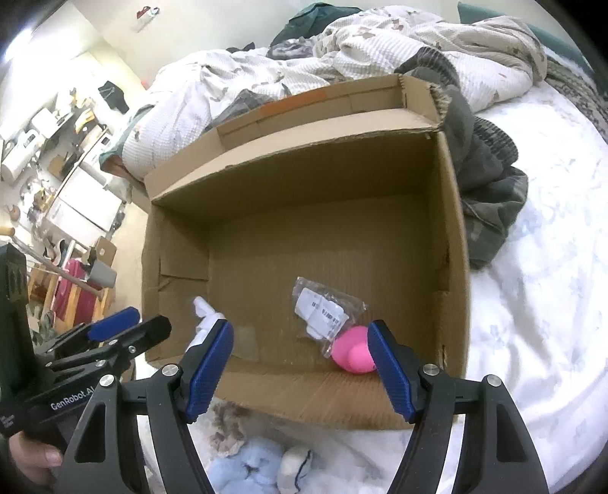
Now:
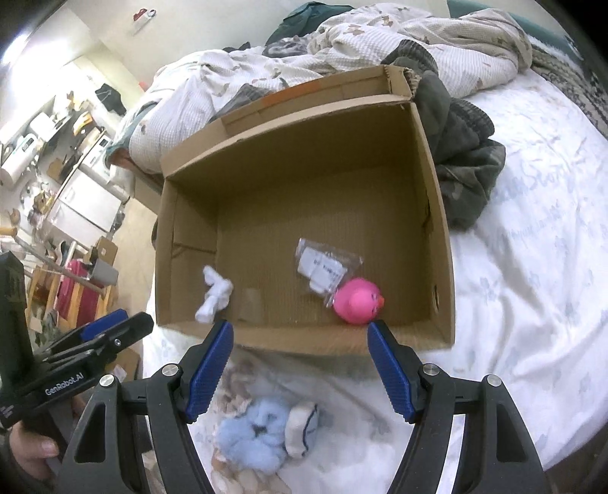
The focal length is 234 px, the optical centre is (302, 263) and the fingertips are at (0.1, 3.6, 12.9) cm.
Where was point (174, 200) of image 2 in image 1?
[161, 225]
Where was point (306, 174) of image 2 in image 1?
[307, 202]
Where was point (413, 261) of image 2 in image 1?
[422, 309]
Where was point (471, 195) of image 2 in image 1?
[491, 234]
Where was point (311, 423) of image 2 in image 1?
[303, 469]
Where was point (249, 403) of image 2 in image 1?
[242, 444]
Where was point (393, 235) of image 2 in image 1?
[403, 278]
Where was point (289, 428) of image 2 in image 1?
[282, 474]
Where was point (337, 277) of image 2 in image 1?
[337, 324]
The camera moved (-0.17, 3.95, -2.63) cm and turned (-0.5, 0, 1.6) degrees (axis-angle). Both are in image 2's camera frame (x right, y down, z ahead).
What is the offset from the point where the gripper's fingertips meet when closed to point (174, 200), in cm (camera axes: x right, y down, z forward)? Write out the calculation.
In image 1: (161, 225)
Lens distortion: too large to triangulate
Depth ≈ 25.8 cm
Right of the camera ≈ -16.2 cm
Down from the camera ≈ -8.0 cm
From the fingertips = (right, down, depth) - fingertips = (-16.2, -8.0, 25.8) - (0.1, 3.6, 12.9) = (-16.3, -11.6, 12.9) cm
Between the fingers? no
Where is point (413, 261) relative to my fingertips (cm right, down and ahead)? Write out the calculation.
In image 1: (422, 309)
Lens distortion: too large to triangulate
Depth ≈ 22.1 cm
Right of the camera ≈ 11.4 cm
Down from the camera ≈ -0.2 cm
From the fingertips = (right, down, depth) - fingertips = (11.4, -0.2, 22.1) - (0.1, 3.6, 12.9) = (11.3, -3.8, 9.2) cm
Between the fingers? no
